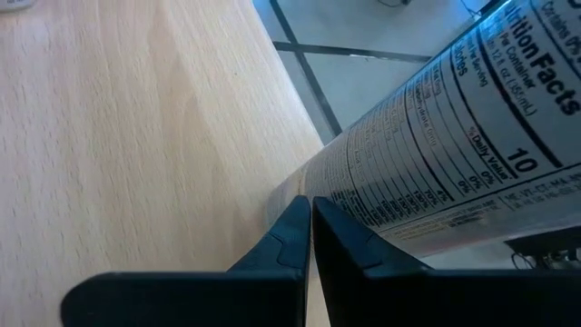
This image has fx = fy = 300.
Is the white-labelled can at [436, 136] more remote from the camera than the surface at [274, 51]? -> no
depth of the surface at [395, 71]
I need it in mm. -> It's roughly 2413 millimeters from the lens.
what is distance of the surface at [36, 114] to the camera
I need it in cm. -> Maybe 13.2 centimeters.
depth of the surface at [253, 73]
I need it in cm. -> 20.8 centimeters or so.
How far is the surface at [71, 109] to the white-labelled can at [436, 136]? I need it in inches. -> Approximately 6.2 inches.
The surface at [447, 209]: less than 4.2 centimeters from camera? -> no
